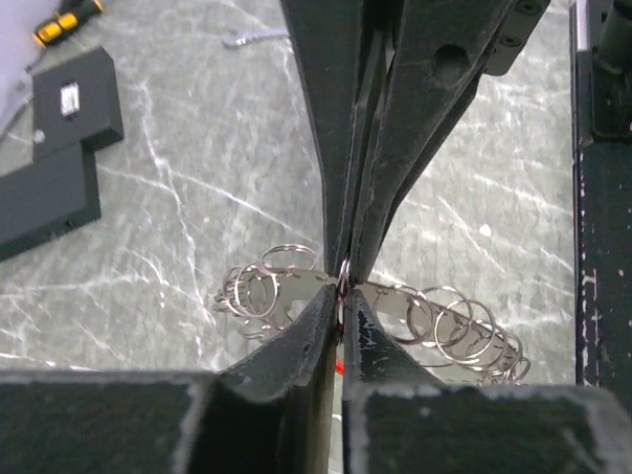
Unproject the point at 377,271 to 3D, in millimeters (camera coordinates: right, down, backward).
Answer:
(55, 30, -395)

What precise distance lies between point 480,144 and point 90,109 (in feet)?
1.493

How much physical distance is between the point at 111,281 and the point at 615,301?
45.7 cm

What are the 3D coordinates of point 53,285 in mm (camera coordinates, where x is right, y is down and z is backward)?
(-267, 50, -488)

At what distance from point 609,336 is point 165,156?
0.475 m

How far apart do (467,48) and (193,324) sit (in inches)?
15.01

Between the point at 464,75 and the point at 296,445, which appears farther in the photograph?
the point at 464,75

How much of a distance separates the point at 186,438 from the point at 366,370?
0.163ft

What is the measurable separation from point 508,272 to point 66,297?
1.398 ft

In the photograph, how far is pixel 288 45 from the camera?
0.566 m

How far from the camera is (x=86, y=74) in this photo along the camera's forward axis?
60.3cm

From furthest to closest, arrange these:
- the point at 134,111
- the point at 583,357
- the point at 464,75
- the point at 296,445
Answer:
the point at 134,111 → the point at 583,357 → the point at 464,75 → the point at 296,445

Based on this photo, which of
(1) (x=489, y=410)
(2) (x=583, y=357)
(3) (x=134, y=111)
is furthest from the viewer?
(3) (x=134, y=111)

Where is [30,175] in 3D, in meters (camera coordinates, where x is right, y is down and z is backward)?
(-0.318, -0.069, -0.537)

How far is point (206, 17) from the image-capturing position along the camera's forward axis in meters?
0.638

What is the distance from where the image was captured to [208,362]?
15.75 inches

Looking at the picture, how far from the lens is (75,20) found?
685 millimetres

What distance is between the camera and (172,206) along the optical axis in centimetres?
49.5

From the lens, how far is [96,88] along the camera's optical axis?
58.4 centimetres

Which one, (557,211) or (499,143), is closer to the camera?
(557,211)

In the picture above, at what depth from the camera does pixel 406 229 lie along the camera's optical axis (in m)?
0.406

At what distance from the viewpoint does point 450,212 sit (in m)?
0.401

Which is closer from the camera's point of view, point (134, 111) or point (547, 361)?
point (547, 361)
